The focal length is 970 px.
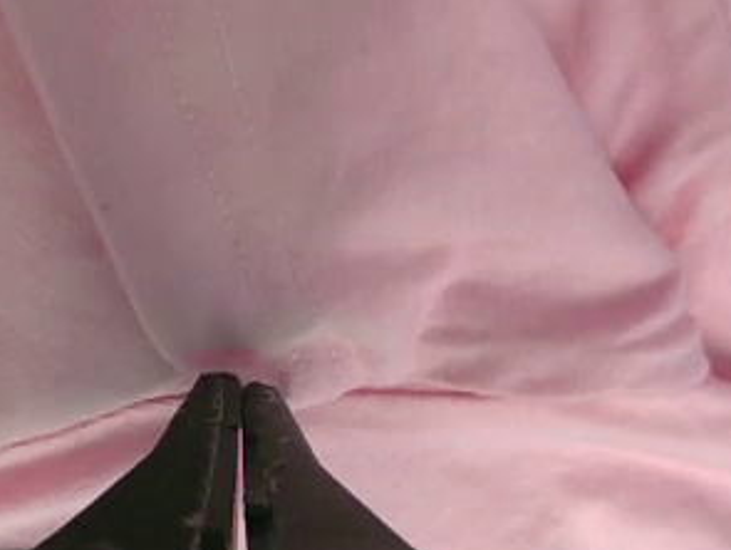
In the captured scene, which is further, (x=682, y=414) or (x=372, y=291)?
(x=682, y=414)

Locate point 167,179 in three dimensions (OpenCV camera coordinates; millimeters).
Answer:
(-27, -13, 130)

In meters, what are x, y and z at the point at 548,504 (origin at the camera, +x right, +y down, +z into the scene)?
(0.038, 0.048, 0.206)

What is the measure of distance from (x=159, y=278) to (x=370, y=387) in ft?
0.139

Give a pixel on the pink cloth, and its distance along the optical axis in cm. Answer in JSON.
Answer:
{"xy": [278, 48], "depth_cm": 12.3}

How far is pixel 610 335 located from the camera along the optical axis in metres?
0.166

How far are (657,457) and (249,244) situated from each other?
0.107 m

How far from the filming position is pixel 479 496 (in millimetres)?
198

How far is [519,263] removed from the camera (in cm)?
15.3

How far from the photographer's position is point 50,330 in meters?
0.137

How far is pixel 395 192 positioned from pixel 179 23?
39mm

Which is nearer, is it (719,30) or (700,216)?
(719,30)

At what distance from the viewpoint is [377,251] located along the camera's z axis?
0.472 feet

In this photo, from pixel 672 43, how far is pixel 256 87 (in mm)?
60

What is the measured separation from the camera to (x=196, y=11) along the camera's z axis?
0.386 feet

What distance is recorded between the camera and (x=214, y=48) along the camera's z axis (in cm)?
12.1

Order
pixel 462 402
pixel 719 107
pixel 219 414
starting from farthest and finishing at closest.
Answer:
1. pixel 462 402
2. pixel 719 107
3. pixel 219 414

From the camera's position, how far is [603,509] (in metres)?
0.213
